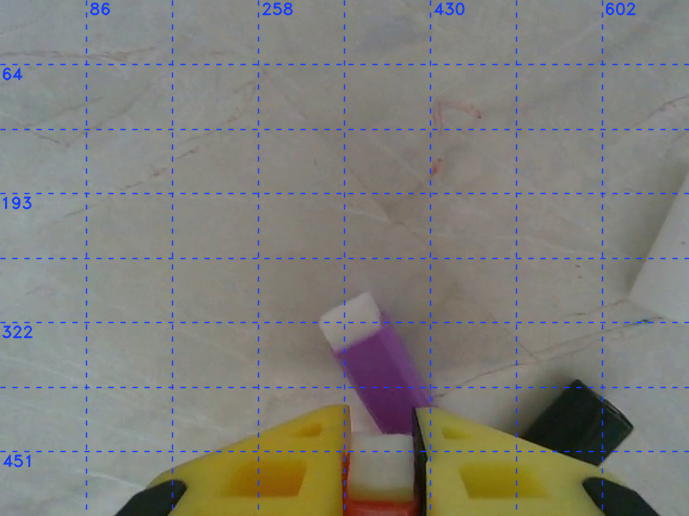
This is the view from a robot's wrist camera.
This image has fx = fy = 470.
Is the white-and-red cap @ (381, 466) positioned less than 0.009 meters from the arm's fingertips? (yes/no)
no
